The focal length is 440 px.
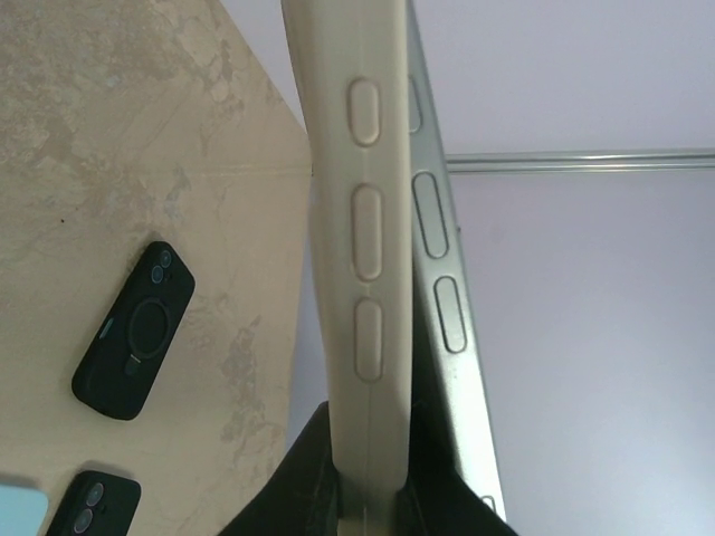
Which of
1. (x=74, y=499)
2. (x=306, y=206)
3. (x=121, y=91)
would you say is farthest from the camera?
(x=306, y=206)

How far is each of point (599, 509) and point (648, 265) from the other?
1.348ft

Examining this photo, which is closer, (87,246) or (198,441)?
(87,246)

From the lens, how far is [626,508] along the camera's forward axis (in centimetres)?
67.9

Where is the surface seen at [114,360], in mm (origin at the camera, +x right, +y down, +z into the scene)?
(-196, 73, 347)

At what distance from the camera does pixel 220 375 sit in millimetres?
528

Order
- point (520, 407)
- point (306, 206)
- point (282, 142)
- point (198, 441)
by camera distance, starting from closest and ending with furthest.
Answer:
point (198, 441) → point (282, 142) → point (520, 407) → point (306, 206)

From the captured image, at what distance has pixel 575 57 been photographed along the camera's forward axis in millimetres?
547

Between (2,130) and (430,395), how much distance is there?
32.5 centimetres

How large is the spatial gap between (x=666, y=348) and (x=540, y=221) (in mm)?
293

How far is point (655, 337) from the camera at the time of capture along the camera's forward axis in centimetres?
72.0

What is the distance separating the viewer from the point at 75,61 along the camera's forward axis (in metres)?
0.317

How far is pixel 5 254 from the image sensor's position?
271 mm

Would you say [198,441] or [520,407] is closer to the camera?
[198,441]

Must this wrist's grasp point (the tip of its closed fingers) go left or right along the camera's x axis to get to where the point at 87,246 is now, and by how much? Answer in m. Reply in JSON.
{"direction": "left", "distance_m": 0.210}

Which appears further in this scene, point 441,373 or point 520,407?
point 520,407

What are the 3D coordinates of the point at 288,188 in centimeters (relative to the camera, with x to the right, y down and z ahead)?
(-11.7, -13.5, 72.5)

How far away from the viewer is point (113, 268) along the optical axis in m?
0.358

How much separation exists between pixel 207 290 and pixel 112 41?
25.6cm

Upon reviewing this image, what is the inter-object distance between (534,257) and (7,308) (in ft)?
2.444

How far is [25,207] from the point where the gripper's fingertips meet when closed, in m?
0.299

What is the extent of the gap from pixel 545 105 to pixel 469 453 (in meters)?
0.702

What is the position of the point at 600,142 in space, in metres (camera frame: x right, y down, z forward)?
(0.421, -0.222, 0.756)

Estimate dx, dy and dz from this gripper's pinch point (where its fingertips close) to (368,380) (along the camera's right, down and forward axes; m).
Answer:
(0.000, -0.019, -0.037)

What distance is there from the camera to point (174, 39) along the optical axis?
426 millimetres

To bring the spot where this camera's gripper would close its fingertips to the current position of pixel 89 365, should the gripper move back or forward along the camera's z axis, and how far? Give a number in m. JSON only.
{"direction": "forward", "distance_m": 0.232}

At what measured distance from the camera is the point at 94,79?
13.13 inches
